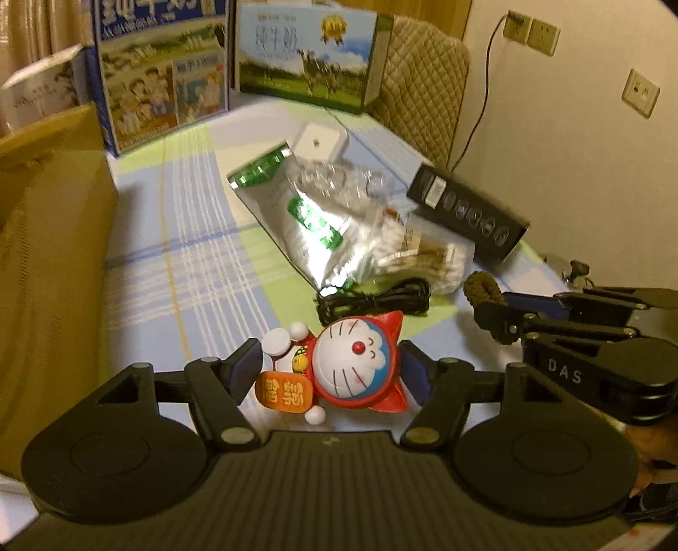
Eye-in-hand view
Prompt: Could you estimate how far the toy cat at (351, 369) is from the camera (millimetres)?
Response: 127 millimetres or so.

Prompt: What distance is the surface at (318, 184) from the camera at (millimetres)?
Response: Its depth is about 320 millimetres.

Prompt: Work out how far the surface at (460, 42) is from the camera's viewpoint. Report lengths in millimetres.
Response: Approximately 685 millimetres.

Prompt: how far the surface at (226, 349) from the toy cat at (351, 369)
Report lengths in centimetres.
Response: roughly 12.9 centimetres

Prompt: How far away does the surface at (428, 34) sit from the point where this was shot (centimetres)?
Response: 63.0 centimetres, roughly.

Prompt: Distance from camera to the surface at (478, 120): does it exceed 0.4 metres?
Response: yes

